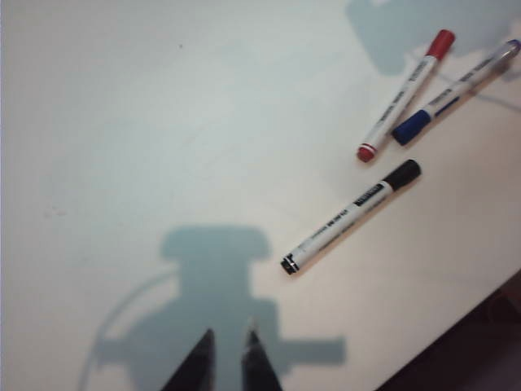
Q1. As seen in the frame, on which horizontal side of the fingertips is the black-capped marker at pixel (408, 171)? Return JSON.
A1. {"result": "right"}

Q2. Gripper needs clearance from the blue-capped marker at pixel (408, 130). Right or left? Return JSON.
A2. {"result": "left"}

